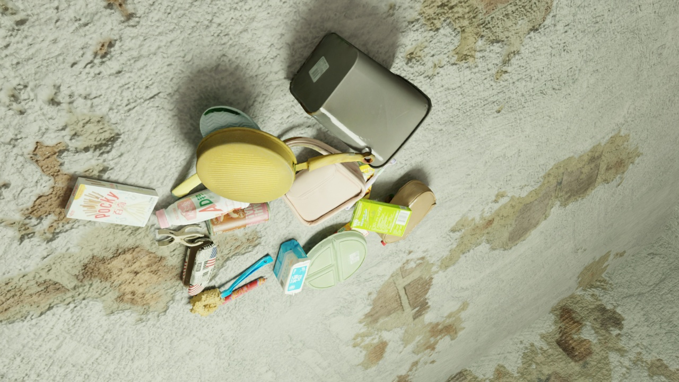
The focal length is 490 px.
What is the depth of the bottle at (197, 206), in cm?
107.8
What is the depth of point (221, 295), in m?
1.294
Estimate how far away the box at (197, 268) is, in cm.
119.3
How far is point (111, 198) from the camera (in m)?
0.973
